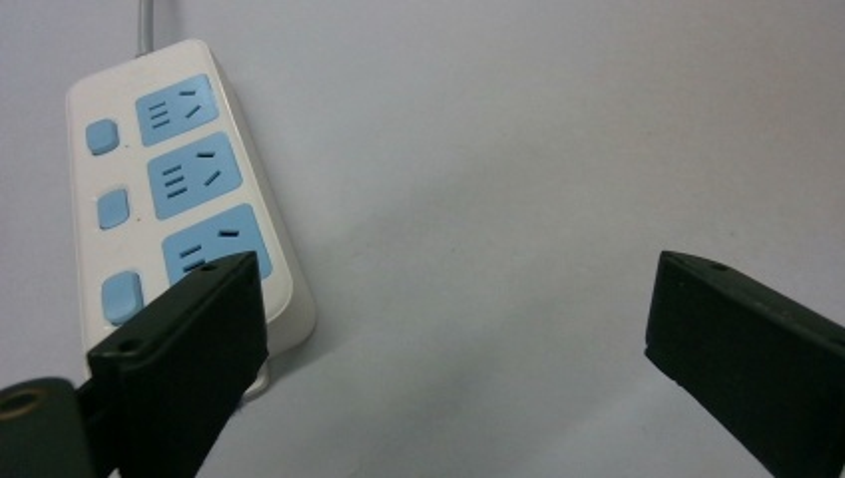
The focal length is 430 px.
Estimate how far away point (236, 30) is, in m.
0.266
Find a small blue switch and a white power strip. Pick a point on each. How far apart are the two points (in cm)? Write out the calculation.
Small blue switch: pixel (122, 285), depth: about 14.8 cm
White power strip: pixel (174, 204), depth: about 16.5 cm
Offset in the image plane: about 3.1 cm
Depth offset = 16.5 - 14.8 = 1.7 cm
Total distance = sqrt(offset in the image plane^2 + depth offset^2) = sqrt(3.1^2 + 1.7^2) = 3.5 cm
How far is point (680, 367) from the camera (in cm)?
8.3
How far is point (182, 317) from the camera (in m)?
0.068
